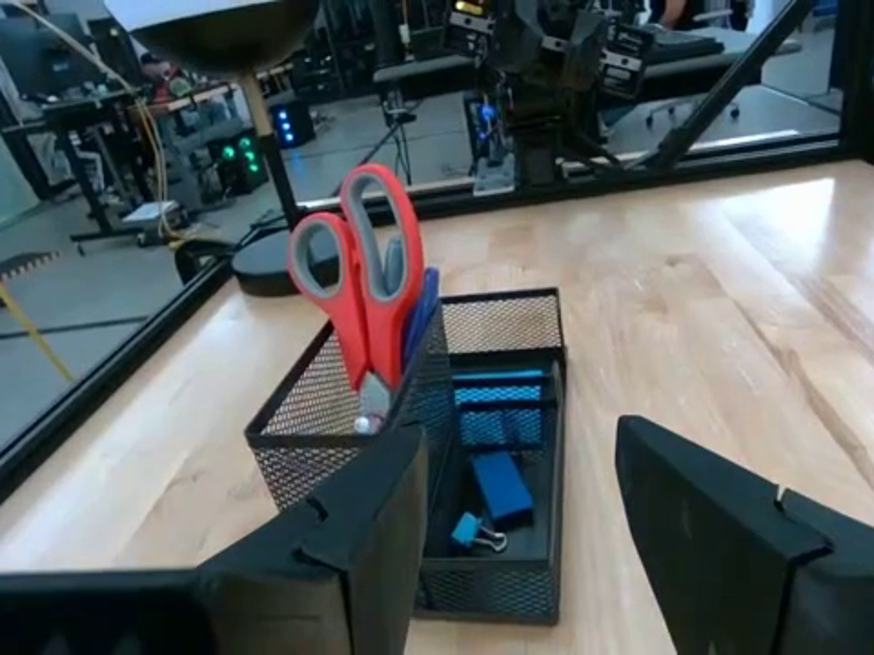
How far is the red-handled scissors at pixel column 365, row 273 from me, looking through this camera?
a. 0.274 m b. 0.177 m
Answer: a.
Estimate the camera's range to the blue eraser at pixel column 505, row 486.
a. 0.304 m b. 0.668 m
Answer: a.
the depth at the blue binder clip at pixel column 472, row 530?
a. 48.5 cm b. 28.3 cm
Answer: b.
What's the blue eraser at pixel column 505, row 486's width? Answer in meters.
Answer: 0.022 m
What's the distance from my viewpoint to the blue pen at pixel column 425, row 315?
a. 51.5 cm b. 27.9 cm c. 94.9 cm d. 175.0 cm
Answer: b.
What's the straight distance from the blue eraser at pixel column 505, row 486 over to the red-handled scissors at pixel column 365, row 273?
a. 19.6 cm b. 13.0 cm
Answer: b.
